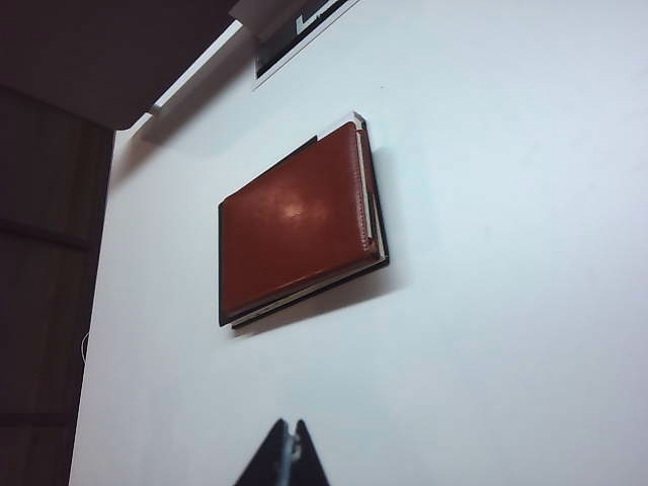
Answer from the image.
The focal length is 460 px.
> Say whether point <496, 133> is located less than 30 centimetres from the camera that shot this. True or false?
False
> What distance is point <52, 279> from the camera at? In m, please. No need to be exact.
2.96 metres
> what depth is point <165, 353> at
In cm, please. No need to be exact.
68 centimetres
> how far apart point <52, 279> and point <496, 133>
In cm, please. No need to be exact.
322 centimetres
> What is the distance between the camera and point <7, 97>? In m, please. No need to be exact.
2.92 metres
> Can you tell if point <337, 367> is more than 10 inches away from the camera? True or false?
True
